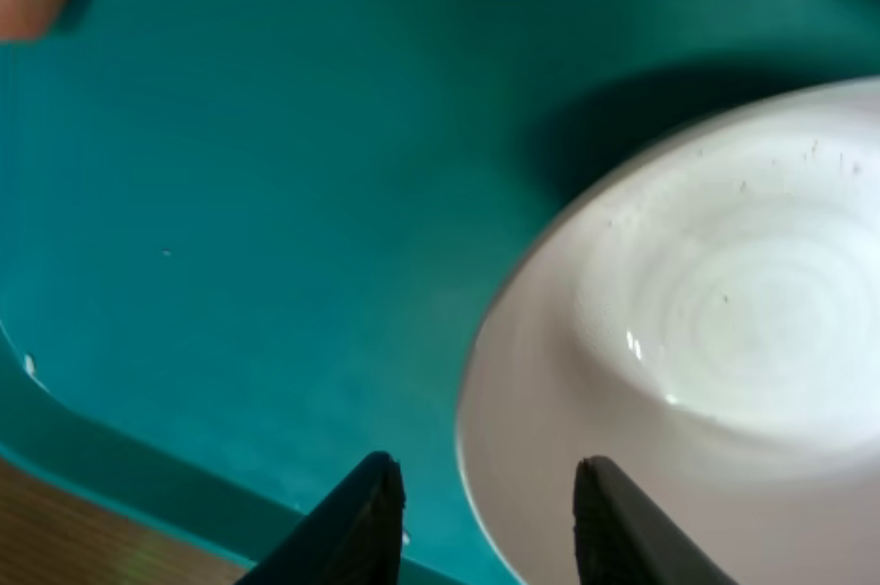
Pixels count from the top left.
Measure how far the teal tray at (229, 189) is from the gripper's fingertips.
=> 9.5 cm
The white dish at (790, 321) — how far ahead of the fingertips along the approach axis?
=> 4.0 cm
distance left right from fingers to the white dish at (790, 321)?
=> Right 6.3 cm
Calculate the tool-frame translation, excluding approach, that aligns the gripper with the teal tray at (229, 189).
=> Left 6.1 cm, then up 2.7 cm
